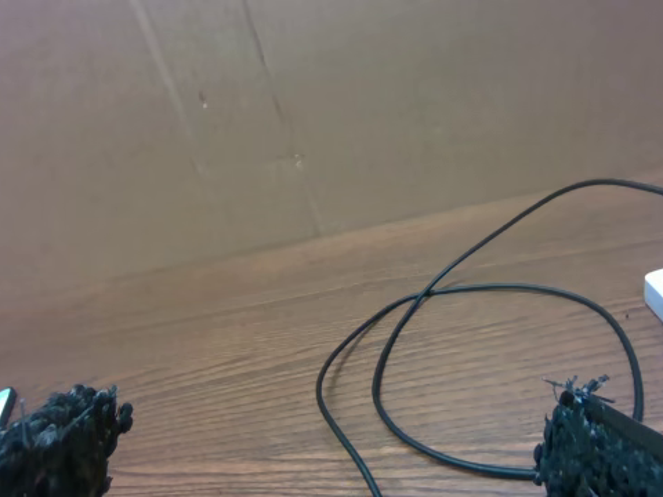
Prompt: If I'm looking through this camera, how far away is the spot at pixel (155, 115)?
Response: Around 0.622 m.

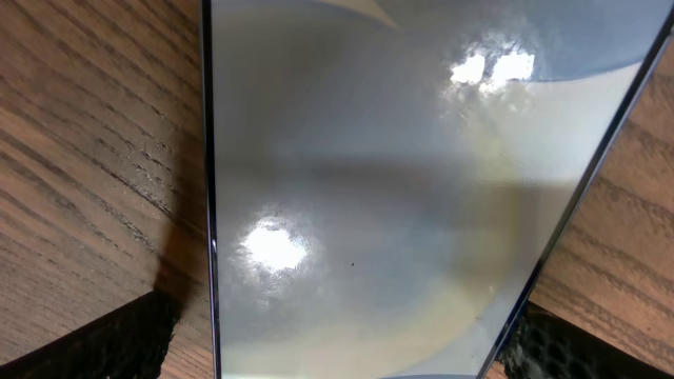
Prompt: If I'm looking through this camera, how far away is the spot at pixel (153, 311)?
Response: Around 0.087 m.

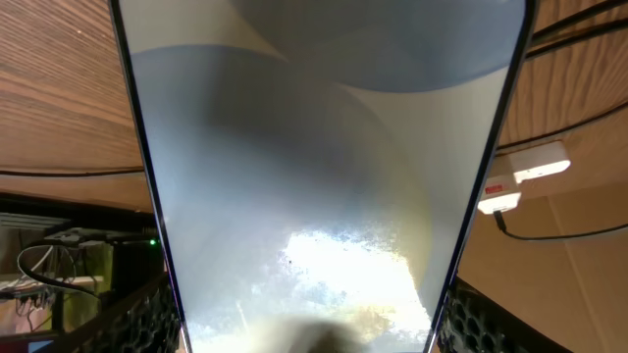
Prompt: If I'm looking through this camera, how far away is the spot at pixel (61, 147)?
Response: Around 0.229 m.

